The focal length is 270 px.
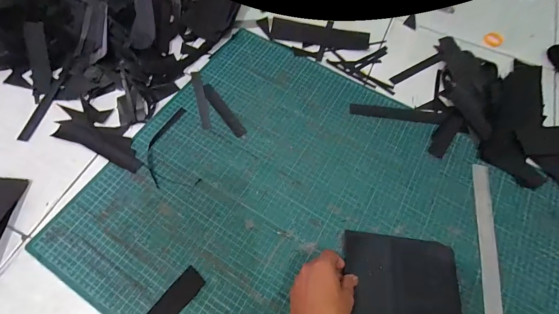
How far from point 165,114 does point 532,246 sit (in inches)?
27.68

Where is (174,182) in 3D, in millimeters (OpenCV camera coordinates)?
(-187, 46, 484)

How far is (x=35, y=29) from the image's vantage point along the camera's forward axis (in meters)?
0.591

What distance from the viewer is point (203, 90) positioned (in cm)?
57.1

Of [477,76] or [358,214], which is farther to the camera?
[477,76]

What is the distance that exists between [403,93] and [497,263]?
1.173 ft

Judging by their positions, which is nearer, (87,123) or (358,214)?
(358,214)

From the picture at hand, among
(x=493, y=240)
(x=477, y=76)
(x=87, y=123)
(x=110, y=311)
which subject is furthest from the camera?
(x=477, y=76)

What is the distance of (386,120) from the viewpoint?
0.558 metres

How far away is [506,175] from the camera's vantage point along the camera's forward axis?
1.700 feet

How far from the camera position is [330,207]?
1.567 ft

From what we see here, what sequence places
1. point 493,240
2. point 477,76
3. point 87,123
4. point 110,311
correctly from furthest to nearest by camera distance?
point 477,76
point 87,123
point 493,240
point 110,311

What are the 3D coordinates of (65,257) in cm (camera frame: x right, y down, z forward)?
(-33.5, 15.8, 42.6)

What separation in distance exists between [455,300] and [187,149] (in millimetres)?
504

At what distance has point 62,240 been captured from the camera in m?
0.437

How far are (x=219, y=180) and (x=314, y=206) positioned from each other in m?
0.176

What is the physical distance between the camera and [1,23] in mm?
603

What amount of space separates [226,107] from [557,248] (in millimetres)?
641

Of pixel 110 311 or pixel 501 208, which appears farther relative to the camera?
pixel 501 208

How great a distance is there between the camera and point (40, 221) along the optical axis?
45.4cm

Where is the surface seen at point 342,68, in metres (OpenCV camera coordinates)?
(0.143, -0.202, 0.618)

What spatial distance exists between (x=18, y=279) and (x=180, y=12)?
0.607m

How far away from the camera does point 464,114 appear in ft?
1.863
